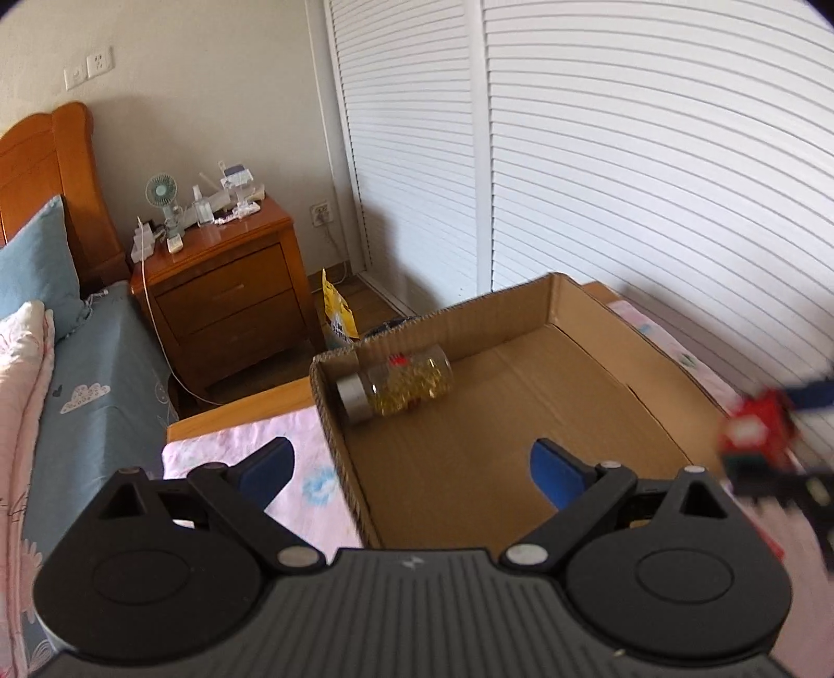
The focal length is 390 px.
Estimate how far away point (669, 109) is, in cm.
33.5
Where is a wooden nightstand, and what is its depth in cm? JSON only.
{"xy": [230, 300], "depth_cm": 98.4}
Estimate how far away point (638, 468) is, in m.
0.257
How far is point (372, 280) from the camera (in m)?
1.563
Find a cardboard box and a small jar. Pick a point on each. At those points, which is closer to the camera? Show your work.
Cardboard box: pixel (546, 361), depth ≈ 36.0 cm
Small jar: pixel (395, 385), depth ≈ 31.5 cm
Comparison: 31.5 < 36.0
Closer: small jar
